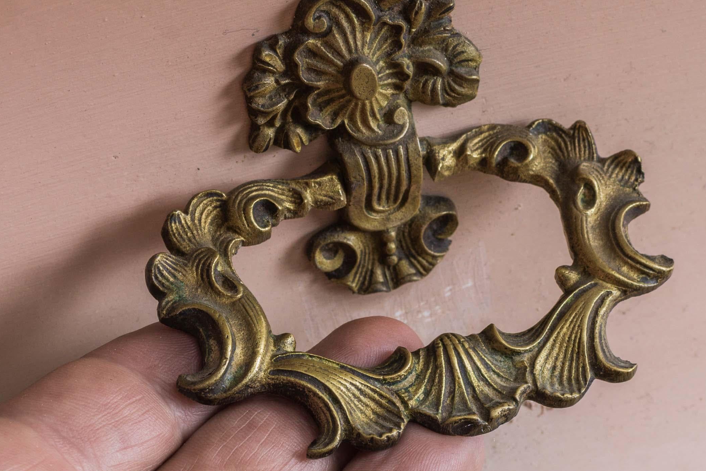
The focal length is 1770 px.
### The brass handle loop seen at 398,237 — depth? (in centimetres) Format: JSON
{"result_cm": 32.4}

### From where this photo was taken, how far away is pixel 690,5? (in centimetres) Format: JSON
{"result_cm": 32.4}

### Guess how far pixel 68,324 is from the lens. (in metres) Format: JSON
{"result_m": 0.315}

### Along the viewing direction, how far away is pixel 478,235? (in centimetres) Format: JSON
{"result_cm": 33.5}

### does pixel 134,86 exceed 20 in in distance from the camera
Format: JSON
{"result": false}

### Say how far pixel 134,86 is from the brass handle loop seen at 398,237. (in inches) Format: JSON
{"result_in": 2.3}

